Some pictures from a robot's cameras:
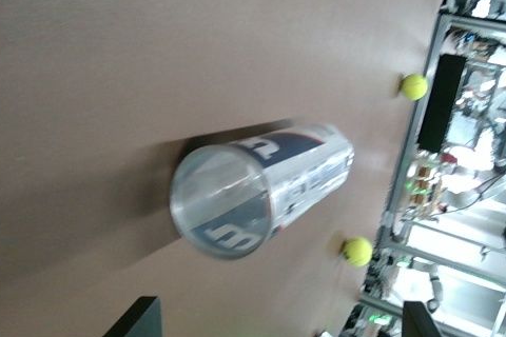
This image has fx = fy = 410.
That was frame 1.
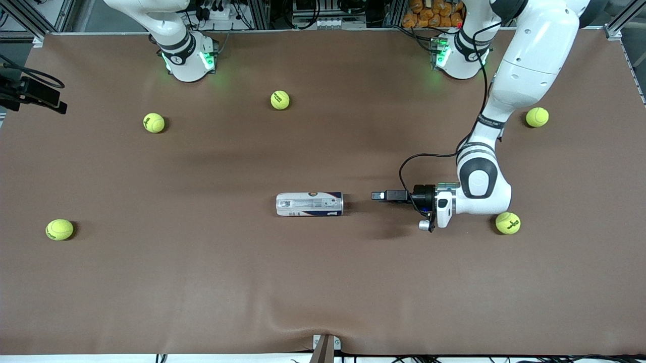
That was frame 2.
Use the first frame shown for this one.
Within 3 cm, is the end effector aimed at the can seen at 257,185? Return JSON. {"result": false}
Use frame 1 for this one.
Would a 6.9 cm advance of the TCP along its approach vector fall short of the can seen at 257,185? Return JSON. {"result": true}
